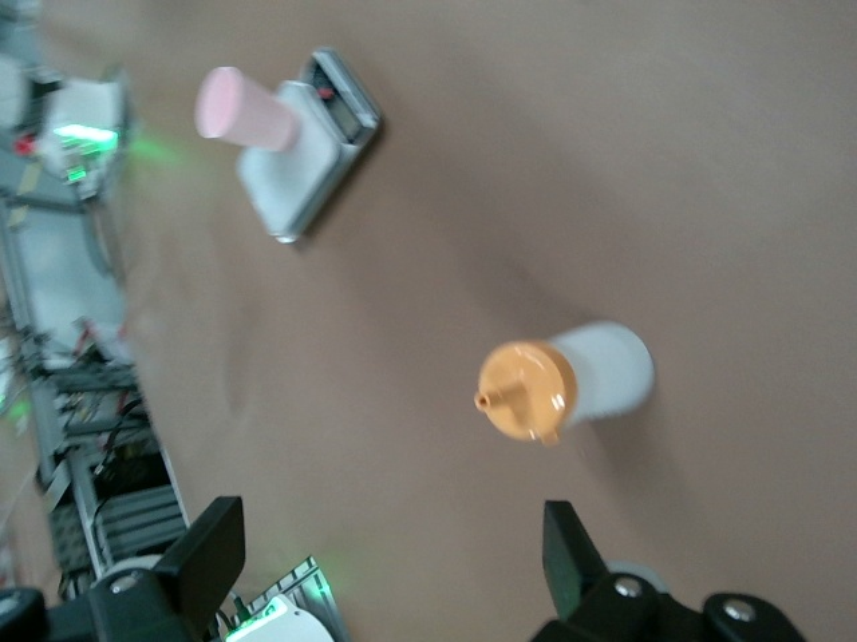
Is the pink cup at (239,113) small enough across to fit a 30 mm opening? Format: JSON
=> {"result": false}
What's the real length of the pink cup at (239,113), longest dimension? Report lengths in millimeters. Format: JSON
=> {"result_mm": 111}
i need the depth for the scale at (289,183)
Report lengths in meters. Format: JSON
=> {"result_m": 0.613}
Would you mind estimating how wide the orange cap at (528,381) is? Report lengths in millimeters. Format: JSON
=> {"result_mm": 54}
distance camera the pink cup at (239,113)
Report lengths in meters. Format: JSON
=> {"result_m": 0.538}
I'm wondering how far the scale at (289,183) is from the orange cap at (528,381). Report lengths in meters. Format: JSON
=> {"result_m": 0.443}
